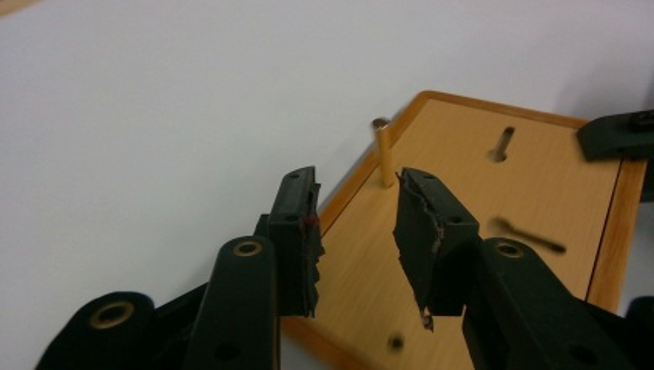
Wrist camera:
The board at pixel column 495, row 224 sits 0.17 m from the camera.
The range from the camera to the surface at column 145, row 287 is 0.16 m.
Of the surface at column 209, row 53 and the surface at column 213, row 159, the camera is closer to the surface at column 213, row 159.
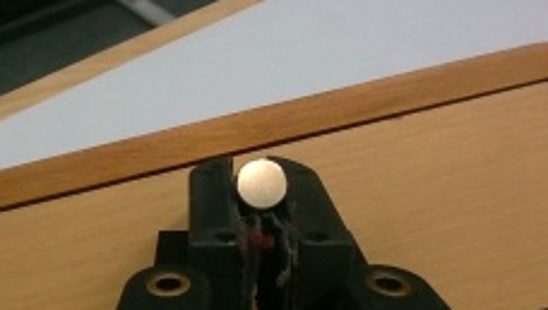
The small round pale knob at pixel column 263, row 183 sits 0.09 m from the camera.
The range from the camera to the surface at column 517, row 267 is 0.11 m.
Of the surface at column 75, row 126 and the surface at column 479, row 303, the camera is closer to the surface at column 479, row 303.
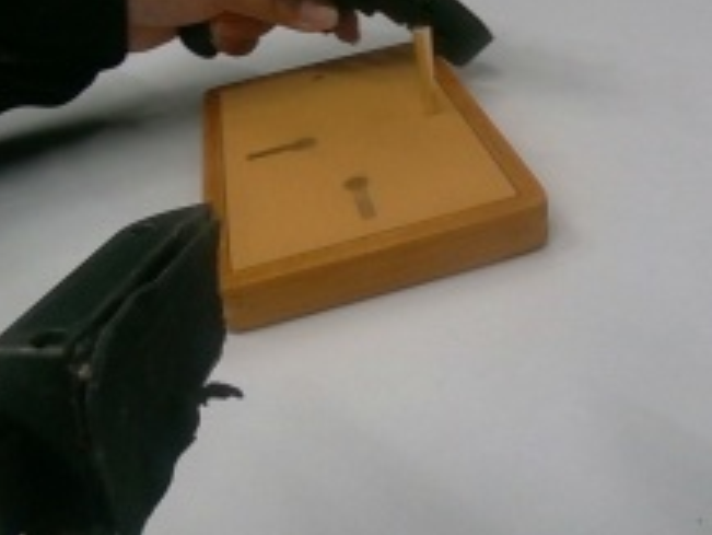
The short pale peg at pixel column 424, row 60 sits 0.33 m from the camera.
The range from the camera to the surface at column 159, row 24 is 0.34 m.
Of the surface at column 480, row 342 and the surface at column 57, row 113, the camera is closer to the surface at column 480, row 342.
